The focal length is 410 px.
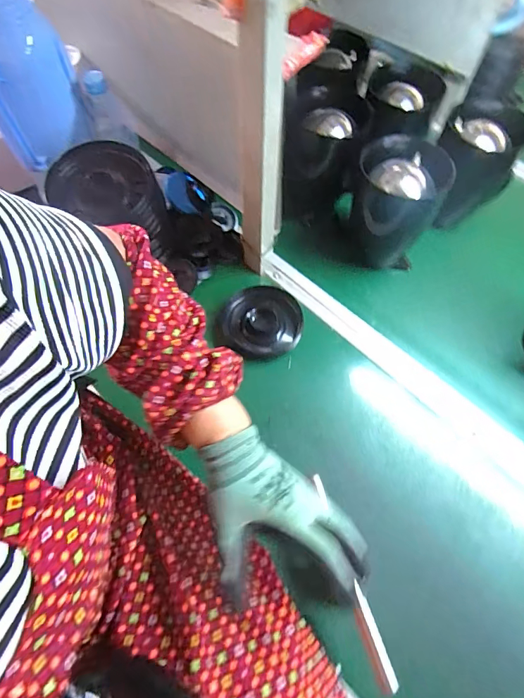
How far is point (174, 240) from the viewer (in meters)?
0.680

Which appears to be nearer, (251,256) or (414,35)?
(251,256)

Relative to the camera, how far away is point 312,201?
68.4cm

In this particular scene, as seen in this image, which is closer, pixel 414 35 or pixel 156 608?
pixel 156 608

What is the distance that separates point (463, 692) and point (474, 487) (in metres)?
0.215

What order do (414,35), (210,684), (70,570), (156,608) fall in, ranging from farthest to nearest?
1. (414,35)
2. (156,608)
3. (210,684)
4. (70,570)

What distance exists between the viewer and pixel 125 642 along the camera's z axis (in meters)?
0.365

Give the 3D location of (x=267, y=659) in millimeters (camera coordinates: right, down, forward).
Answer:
(5, 273, 379)

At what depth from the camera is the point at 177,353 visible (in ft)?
1.233

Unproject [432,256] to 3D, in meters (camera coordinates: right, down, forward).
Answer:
(0.311, -0.171, 0.733)

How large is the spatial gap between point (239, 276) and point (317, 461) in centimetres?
32.8

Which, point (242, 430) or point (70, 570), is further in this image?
point (242, 430)

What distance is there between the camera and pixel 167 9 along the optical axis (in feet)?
1.536

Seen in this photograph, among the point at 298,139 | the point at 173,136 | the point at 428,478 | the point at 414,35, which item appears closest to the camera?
the point at 428,478

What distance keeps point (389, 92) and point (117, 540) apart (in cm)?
76.2

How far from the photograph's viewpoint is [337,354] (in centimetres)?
63.1

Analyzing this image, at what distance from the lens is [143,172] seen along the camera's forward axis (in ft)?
1.816

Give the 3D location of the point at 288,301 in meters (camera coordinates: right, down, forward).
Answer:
(0.043, -0.079, 0.652)

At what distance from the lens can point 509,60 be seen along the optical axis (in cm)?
77.6

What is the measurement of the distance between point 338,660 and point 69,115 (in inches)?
30.80

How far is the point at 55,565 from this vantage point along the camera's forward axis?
0.822 feet

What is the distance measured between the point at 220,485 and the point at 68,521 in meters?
0.136

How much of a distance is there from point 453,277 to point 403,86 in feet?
1.107
